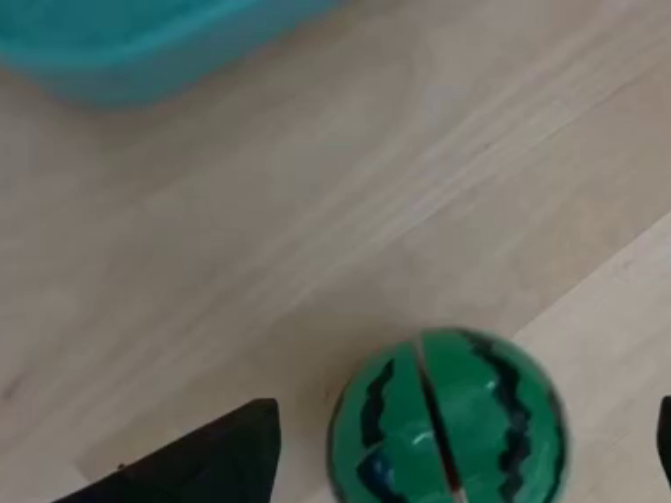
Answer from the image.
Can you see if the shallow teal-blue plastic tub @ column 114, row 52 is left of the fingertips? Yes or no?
Yes.
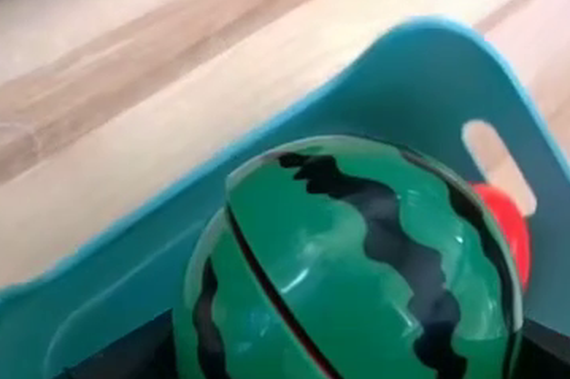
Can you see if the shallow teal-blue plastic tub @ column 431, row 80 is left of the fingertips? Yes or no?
No.
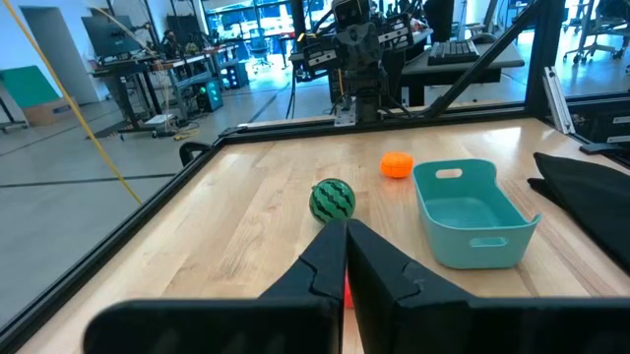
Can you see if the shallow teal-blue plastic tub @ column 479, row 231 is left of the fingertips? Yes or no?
No.
